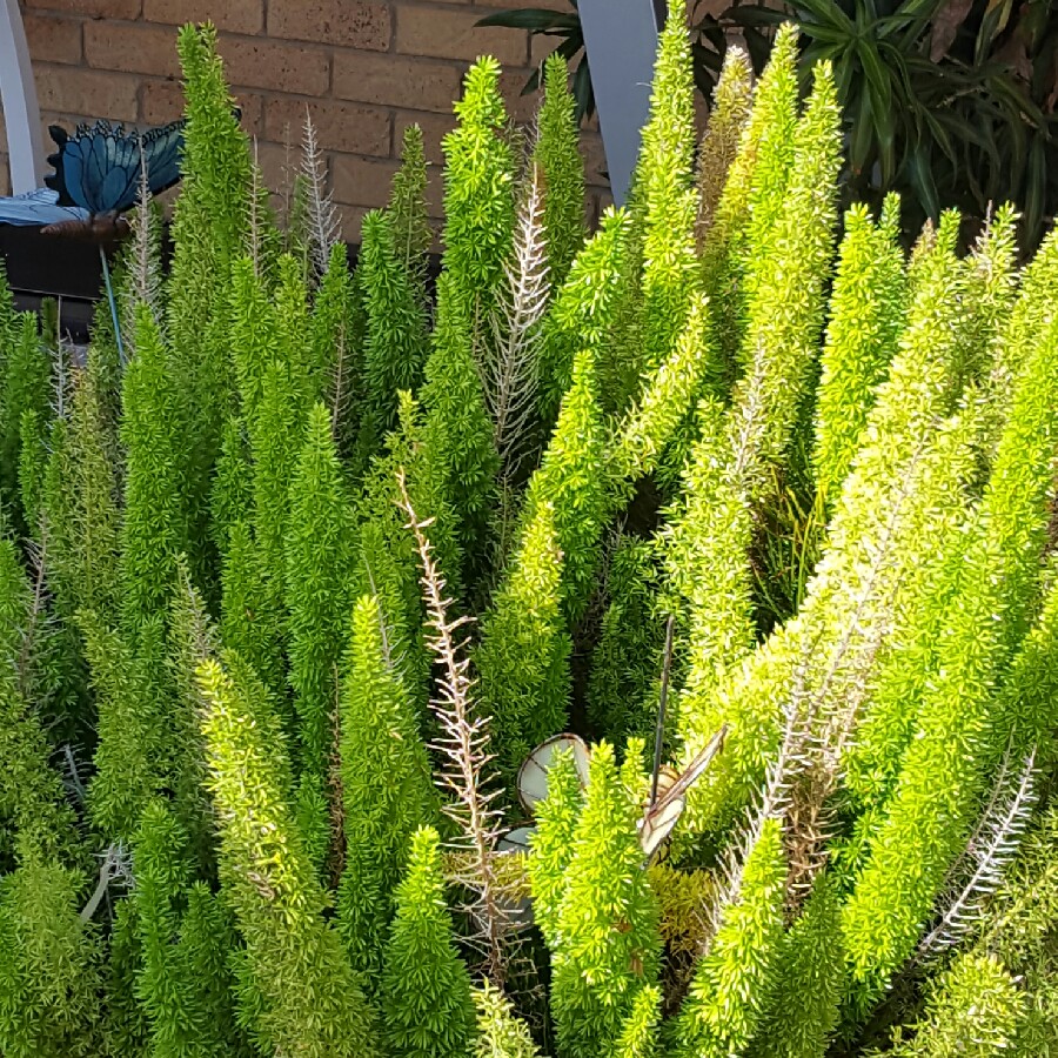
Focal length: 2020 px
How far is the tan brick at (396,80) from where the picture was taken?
Looking through the camera, the tan brick at (396,80) is about 354.5 centimetres away.

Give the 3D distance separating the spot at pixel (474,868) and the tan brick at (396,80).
The distance separating the spot at pixel (474,868) and the tan brick at (396,80) is roughly 299.5 centimetres.

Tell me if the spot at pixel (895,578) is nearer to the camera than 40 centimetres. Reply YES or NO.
NO.

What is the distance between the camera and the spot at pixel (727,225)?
The picture puts the spot at pixel (727,225) at a depth of 88.0 centimetres.

